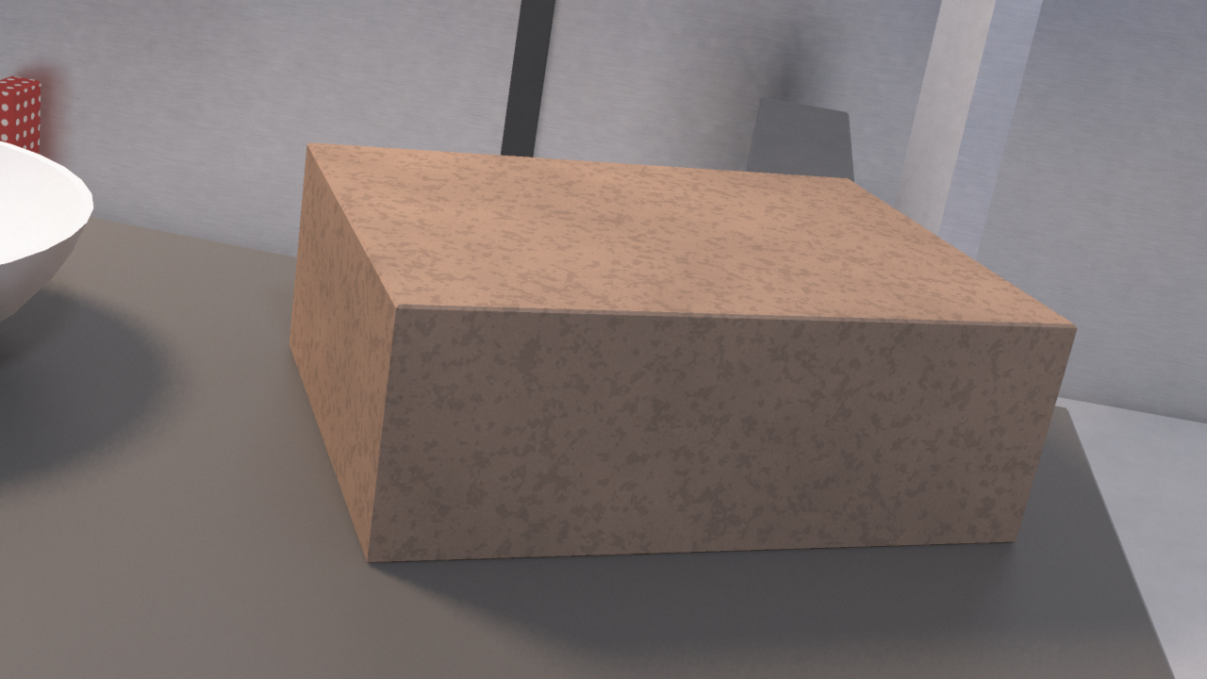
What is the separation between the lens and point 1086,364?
2624mm

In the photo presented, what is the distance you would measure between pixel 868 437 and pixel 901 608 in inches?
1.80

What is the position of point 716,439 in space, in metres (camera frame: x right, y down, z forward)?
(0.029, 0.026, 0.388)

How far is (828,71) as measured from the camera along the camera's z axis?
2490mm

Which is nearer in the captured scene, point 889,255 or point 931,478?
point 931,478

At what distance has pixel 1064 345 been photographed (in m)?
0.413

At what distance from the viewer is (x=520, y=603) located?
364mm

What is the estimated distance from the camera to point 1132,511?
2244mm

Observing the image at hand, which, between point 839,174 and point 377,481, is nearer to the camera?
point 377,481

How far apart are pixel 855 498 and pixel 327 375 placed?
150mm

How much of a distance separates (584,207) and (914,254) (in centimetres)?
10.0

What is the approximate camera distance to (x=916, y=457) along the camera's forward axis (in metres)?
0.412

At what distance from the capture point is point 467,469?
0.368 meters

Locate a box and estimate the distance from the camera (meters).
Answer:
[655, 361], 0.373 meters

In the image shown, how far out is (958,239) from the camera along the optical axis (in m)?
1.377

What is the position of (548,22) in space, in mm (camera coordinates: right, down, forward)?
(-90, -519, 2476)

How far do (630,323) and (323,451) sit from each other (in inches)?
4.22

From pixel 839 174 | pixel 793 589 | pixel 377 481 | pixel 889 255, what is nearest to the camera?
pixel 377 481
